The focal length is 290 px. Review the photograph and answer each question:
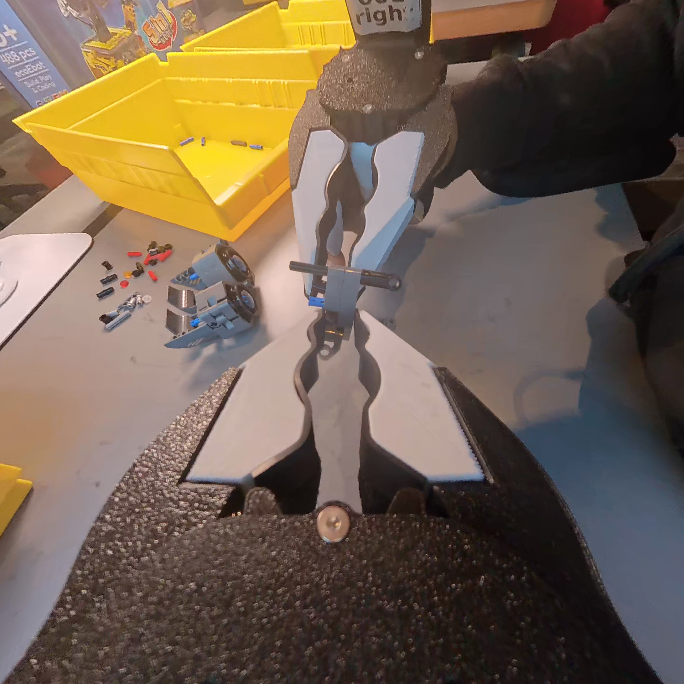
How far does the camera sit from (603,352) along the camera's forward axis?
0.194 metres

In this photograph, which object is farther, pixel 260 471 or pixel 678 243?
pixel 678 243

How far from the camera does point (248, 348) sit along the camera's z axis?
239mm

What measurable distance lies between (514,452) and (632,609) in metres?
0.143

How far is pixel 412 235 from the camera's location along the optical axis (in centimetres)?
28.4

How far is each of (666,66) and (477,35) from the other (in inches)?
15.02

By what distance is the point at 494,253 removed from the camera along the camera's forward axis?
0.839 feet

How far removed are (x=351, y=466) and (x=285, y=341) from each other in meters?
0.108

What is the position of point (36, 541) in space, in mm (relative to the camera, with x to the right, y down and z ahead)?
(-192, 125, 180)

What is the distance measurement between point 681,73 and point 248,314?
0.370m

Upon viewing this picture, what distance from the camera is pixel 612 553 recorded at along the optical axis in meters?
0.140

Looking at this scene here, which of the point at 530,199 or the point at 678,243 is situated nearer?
the point at 678,243

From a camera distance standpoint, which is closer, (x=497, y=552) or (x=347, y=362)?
(x=497, y=552)

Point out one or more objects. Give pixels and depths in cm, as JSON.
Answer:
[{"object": "grey twin-turbine build", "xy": [218, 300], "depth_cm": 21.1}]

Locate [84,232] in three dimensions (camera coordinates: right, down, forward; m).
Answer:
(-0.336, -0.143, 0.375)

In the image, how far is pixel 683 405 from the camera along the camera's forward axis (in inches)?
5.47

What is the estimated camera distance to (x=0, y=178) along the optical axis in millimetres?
1750

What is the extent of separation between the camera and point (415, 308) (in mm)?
236
